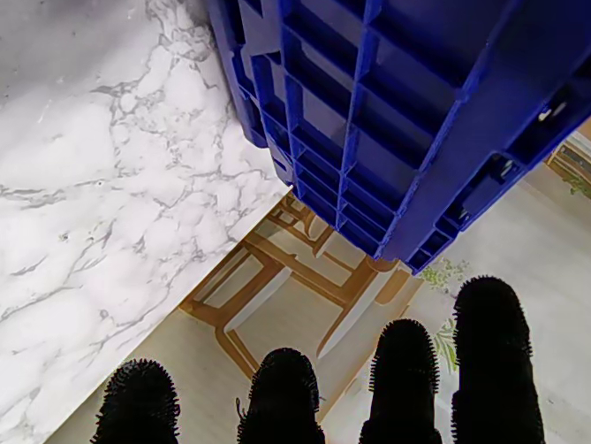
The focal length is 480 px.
How far from the camera would you say pixel (37, 2) is? Use a full sentence. The camera's distance to pixel (37, 2) comes out to 16.9 centimeters.
What's the z-distance of pixel (246, 87) from the camera? Use a full sentence. In camera coordinates, pixel (246, 87) has a depth of 21.2 centimeters.
Between pixel (582, 167) and pixel (246, 87), how far is it? Use a full sentence. The direct distance between pixel (246, 87) and pixel (582, 167) works out to 84.0 centimeters.
So how far away from us is pixel (319, 230) in this picture? Use a full sentence. From the viewpoint of this photo, pixel (319, 230) is 74.7 centimeters away.
